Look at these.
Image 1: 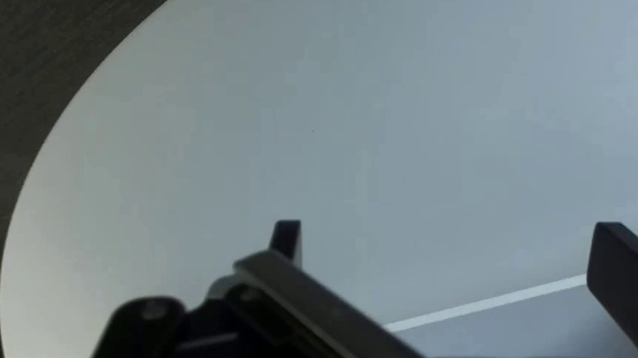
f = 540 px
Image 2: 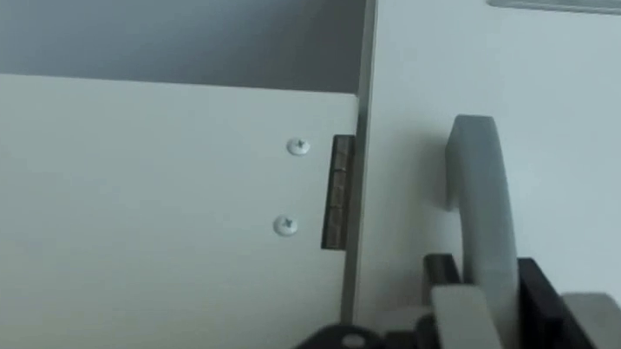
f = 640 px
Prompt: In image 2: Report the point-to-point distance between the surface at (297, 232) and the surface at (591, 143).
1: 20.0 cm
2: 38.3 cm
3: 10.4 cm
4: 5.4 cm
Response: 3

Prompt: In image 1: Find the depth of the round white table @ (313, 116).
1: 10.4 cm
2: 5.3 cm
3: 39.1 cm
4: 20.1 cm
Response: 3

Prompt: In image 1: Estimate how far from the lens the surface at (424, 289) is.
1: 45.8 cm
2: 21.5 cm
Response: 1

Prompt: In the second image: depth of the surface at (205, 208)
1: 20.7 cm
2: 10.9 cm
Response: 1

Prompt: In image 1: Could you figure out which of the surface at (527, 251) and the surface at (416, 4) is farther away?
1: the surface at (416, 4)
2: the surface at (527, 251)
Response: 2

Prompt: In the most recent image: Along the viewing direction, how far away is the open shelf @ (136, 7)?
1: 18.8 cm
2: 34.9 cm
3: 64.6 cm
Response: 2

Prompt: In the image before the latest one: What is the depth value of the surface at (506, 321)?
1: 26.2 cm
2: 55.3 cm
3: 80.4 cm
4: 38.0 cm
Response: 4

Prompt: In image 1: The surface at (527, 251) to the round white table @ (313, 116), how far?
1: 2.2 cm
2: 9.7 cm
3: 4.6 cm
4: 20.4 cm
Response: 4

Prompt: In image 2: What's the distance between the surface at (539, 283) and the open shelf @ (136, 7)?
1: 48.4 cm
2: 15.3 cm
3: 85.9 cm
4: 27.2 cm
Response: 4

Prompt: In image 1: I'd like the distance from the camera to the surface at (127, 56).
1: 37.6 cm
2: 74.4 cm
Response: 1

